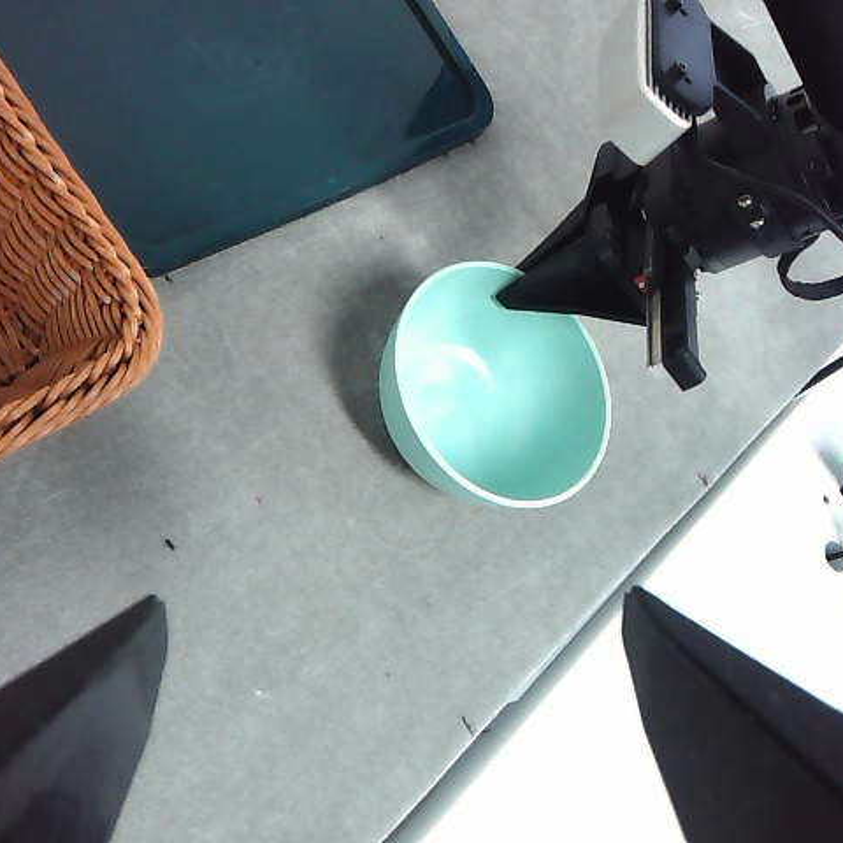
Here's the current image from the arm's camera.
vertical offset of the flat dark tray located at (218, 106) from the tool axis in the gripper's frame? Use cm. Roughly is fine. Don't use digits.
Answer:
Up by eight centimetres
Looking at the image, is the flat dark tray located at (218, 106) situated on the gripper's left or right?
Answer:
Left
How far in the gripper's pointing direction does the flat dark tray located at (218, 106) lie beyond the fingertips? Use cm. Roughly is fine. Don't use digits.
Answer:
Thirty-three centimetres
